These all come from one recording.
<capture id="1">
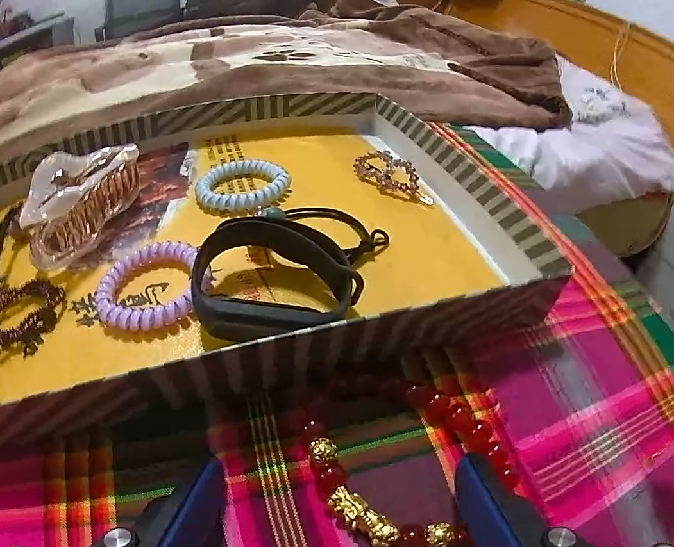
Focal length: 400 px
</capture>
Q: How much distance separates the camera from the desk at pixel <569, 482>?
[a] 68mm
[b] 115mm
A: [b] 115mm
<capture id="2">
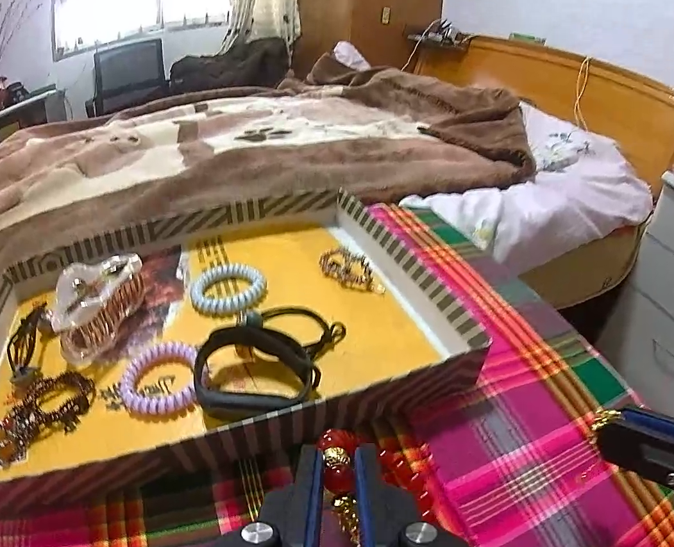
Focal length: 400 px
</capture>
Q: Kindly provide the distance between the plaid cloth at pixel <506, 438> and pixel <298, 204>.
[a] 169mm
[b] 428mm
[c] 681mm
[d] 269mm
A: [d] 269mm
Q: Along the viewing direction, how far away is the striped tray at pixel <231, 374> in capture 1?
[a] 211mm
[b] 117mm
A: [b] 117mm
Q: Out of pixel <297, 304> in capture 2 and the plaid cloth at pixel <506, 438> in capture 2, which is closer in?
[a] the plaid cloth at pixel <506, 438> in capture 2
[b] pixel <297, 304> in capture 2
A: [a] the plaid cloth at pixel <506, 438> in capture 2
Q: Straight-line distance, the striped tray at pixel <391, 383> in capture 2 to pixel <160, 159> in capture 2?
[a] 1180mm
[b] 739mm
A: [b] 739mm
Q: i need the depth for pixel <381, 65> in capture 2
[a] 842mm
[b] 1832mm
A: [b] 1832mm
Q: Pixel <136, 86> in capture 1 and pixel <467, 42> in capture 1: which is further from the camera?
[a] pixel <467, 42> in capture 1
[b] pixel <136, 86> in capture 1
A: [a] pixel <467, 42> in capture 1
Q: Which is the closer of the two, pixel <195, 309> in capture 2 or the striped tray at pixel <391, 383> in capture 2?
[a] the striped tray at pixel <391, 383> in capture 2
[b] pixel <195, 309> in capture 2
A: [a] the striped tray at pixel <391, 383> in capture 2
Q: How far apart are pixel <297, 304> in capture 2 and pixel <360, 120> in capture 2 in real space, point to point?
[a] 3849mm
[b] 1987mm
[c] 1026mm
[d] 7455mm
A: [c] 1026mm
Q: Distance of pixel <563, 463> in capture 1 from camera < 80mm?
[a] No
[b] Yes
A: [a] No
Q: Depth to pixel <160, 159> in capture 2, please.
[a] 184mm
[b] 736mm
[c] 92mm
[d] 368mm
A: [b] 736mm
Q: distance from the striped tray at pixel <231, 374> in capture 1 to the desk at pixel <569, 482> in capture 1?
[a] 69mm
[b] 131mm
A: [b] 131mm
